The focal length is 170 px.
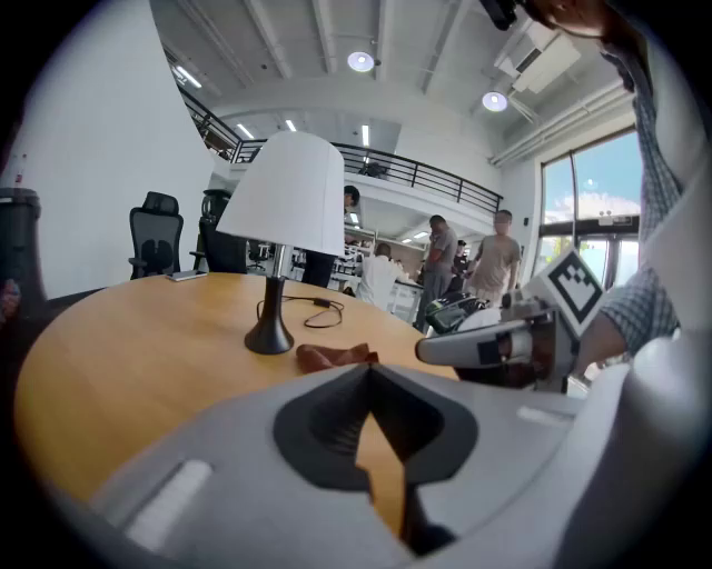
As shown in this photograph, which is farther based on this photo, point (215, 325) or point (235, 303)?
point (235, 303)

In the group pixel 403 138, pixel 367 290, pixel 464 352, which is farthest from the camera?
pixel 403 138

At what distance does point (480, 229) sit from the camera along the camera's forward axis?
342.2 cm

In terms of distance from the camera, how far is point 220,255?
820 mm

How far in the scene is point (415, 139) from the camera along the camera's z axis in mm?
3204

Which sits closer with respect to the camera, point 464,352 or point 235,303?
point 464,352

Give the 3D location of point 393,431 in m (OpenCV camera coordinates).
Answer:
(0.019, 0.087, 0.078)

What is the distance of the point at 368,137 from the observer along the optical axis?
136.07 inches

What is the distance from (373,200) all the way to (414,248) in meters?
1.853

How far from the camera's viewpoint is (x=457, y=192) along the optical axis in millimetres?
3420

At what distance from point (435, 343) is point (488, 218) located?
468.7 centimetres

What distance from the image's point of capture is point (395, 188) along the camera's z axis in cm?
347.2

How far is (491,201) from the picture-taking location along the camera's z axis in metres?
3.329

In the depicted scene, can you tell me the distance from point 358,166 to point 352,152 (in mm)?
429

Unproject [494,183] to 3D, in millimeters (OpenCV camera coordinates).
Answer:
(3368, -2525, 3203)

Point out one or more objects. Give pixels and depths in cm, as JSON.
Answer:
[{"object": "lamp", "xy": [286, 211], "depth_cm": 18.7}]

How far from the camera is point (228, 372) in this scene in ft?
0.639

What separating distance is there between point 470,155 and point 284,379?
520.6cm
